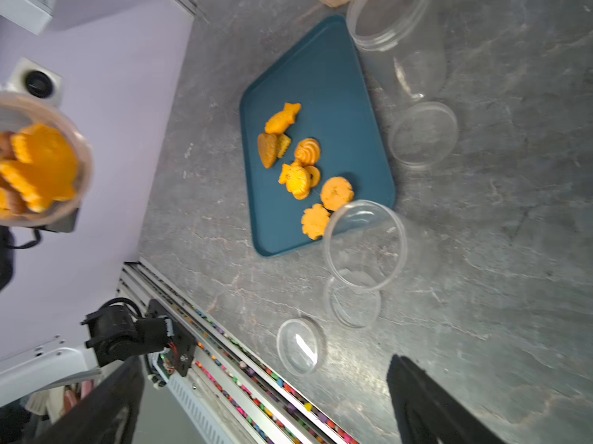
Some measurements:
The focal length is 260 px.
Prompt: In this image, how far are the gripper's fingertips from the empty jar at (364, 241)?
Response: ~24.9 centimeters.

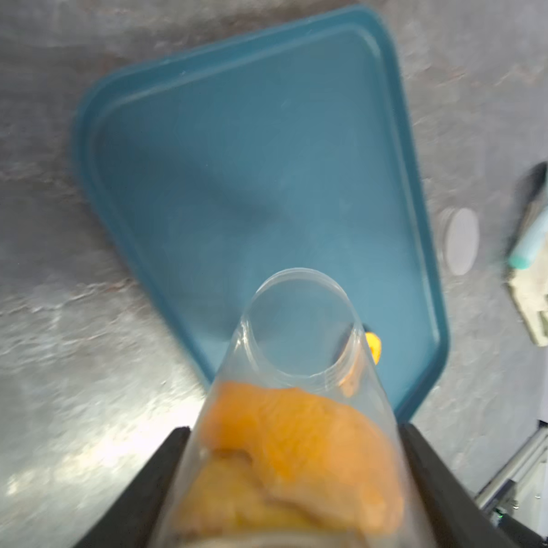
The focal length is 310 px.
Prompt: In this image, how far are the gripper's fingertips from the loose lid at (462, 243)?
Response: ~29.8 centimeters.

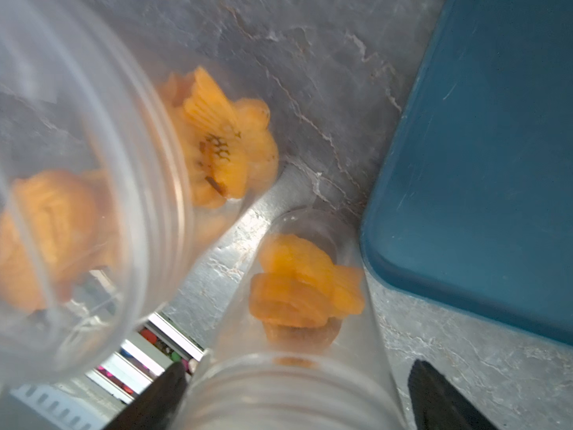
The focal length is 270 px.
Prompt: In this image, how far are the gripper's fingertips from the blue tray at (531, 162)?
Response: ~15.4 centimeters.

